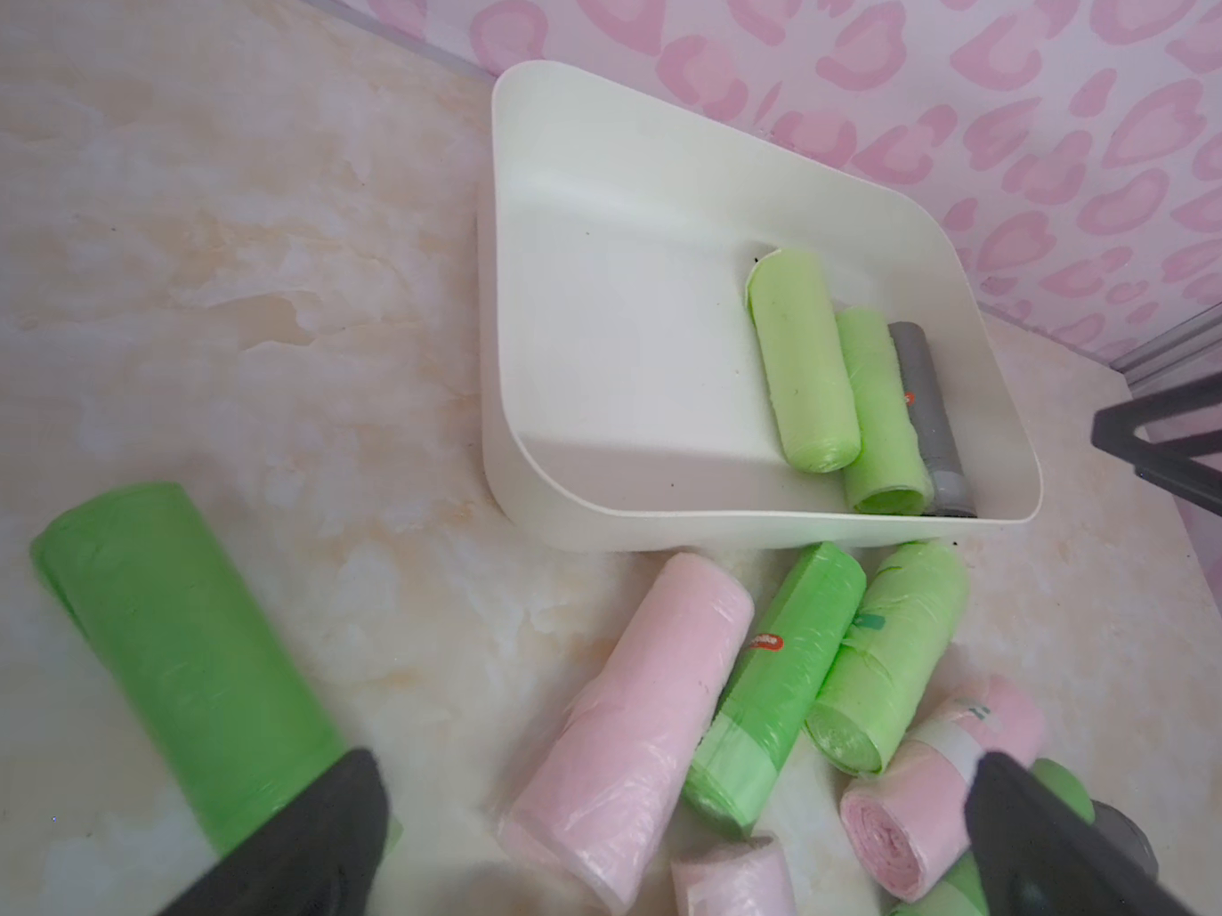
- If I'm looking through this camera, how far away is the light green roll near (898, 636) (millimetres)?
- About 324 millimetres.
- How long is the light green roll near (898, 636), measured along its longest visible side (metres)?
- About 0.137 metres.
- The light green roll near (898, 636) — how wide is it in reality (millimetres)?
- About 49 millimetres.
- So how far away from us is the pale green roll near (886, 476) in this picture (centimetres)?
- About 37.0 centimetres.
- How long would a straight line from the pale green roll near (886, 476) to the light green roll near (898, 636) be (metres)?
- About 0.091 metres.
